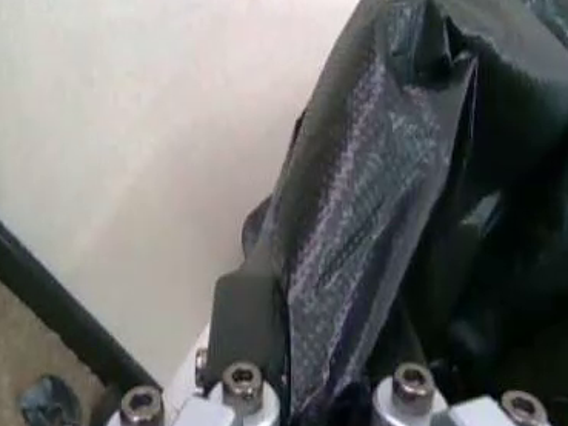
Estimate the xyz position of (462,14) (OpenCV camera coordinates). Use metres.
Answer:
(0.041, -0.034, 0.120)

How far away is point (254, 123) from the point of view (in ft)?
1.246

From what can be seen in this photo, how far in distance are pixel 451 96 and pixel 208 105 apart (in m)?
0.286

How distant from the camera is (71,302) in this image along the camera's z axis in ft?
1.632

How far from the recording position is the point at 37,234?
46.7cm

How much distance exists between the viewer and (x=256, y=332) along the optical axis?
0.326ft

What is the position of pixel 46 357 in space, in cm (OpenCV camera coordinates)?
(-24.8, 11.3, 50.1)

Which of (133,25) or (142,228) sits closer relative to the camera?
(133,25)

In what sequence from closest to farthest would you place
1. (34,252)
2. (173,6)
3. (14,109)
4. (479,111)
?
(479,111) → (173,6) → (14,109) → (34,252)

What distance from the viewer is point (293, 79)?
1.183 feet

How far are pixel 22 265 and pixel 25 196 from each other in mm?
63

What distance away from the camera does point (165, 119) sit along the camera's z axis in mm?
390

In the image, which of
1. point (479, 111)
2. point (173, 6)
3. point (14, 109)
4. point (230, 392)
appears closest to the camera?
point (230, 392)

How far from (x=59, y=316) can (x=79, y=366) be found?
5.1cm

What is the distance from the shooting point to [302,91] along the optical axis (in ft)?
1.190

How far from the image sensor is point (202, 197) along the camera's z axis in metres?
0.416

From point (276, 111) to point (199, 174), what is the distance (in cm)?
7.8

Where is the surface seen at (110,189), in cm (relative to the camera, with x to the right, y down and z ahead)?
(-15.2, -1.5, 42.9)

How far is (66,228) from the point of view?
0.458m

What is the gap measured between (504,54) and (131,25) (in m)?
0.296

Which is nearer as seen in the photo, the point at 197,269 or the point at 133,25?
the point at 133,25

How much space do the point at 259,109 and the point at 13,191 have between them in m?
0.247
